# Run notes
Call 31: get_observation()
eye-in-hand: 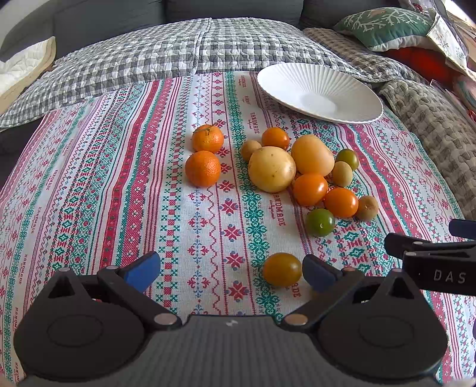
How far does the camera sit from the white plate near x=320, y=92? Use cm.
34.7cm
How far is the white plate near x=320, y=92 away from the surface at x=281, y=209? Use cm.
27.0cm
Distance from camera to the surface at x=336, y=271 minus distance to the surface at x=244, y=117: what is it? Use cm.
-20.5cm
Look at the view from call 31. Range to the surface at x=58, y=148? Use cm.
29.8cm
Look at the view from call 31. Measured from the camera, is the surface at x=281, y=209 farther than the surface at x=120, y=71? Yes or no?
no
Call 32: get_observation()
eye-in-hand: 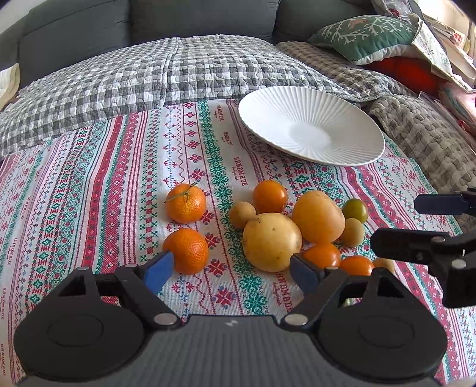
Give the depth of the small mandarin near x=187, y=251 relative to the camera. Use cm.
16.0cm
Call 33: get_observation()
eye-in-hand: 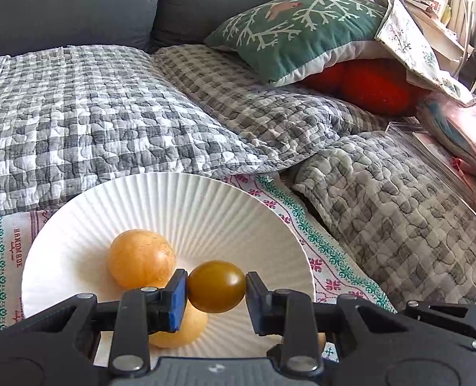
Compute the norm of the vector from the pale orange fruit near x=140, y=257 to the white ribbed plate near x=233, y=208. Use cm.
10.3cm
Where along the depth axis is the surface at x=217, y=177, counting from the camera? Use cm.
30.7cm
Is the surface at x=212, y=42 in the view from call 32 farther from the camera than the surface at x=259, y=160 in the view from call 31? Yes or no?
yes
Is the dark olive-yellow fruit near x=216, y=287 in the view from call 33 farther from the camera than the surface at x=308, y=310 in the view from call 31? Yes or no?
yes
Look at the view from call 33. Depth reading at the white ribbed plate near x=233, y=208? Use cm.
26.7cm
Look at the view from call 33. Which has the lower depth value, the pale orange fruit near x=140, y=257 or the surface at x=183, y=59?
the pale orange fruit near x=140, y=257
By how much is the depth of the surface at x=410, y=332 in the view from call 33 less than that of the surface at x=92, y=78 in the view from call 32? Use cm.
27.1cm
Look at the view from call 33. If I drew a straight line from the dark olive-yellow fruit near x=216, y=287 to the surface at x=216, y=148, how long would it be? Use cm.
20.8cm
